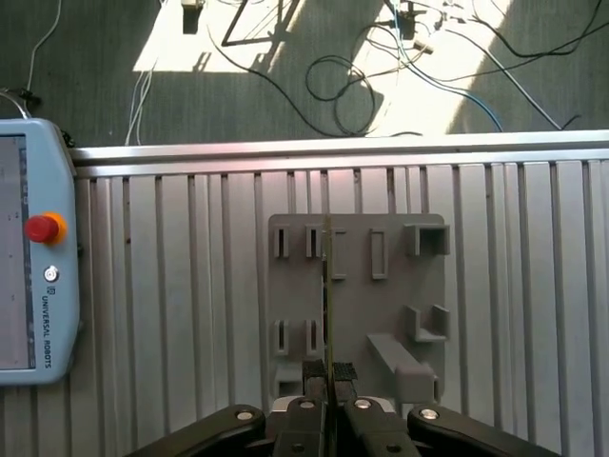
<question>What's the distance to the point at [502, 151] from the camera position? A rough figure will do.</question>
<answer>46 centimetres</answer>
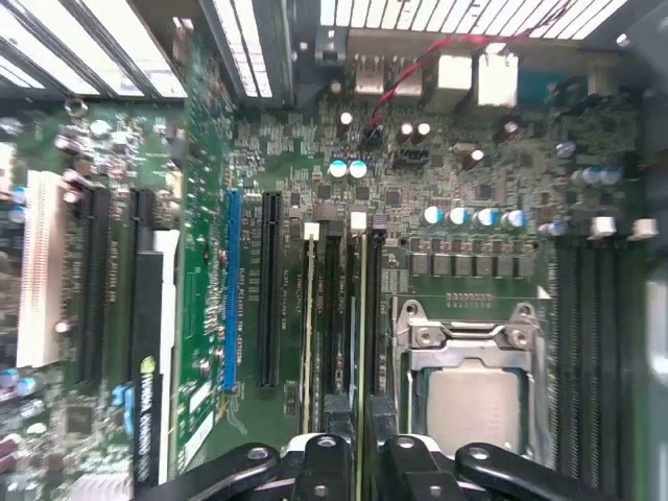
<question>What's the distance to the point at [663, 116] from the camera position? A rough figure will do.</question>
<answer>20 centimetres</answer>
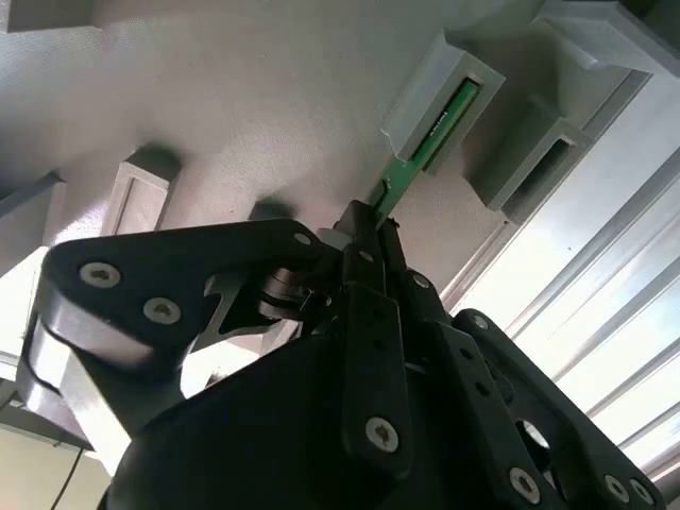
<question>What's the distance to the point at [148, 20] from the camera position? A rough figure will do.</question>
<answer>13 centimetres</answer>
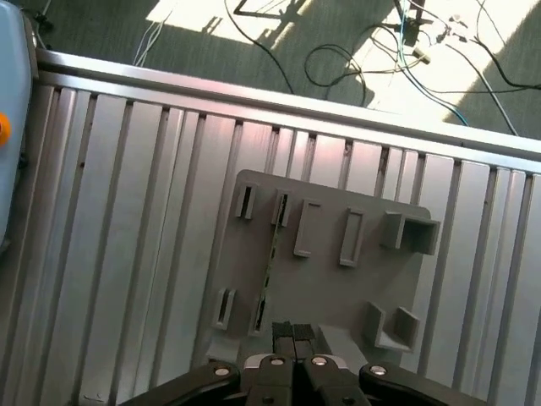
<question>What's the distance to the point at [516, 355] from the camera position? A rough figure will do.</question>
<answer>35 centimetres</answer>
